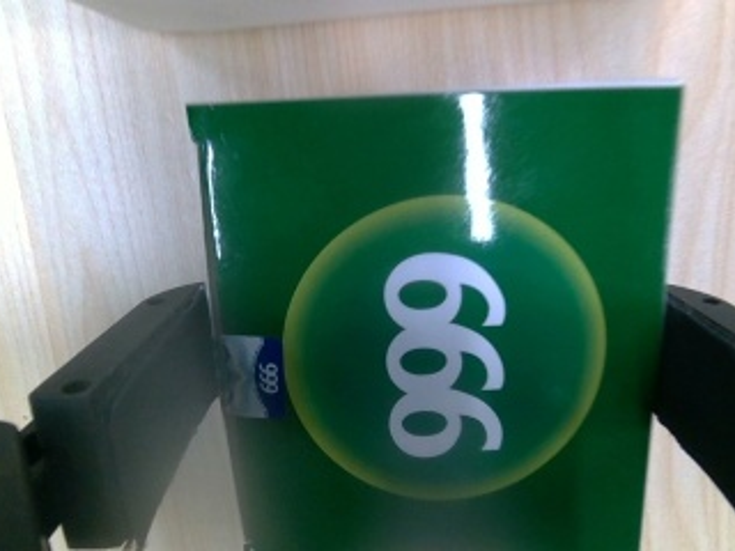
<question>Distance between the yellow-ringed disc at (435, 334) and the point at (701, 122) please
[centimetres] Answer in JSON.</question>
<answer>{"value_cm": 12.9}</answer>
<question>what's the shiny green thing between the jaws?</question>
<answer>It's a glossy green box with a yellow-ringed circle printed on it.</answer>
<question>How far away does the yellow-ringed disc at (435, 334) sit from the point where this was shot, in centimetres? Answer in JSON.</question>
<answer>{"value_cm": 7.2}</answer>
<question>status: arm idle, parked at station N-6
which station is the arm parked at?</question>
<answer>The arm is parked at station N-6.</answer>
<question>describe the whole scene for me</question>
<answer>A glossy green box with white digits inside a yellow-edged circle sits between two black gripper jaws. Behind it is a pale wood-grain surface, and a bright light reflection runs down the upper part of the box.</answer>
<question>Which one is deeper in the image, the point at (717, 343) or the point at (26, 407)? Answer in JSON.</question>
<answer>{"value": "point at (26, 407)"}</answer>
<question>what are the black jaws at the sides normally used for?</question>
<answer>Gripping and holding objects.</answer>
<question>Looking at this photo, what's the depth of the point at (701, 122), in centimetres? Answer in JSON.</question>
<answer>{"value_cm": 14.6}</answer>
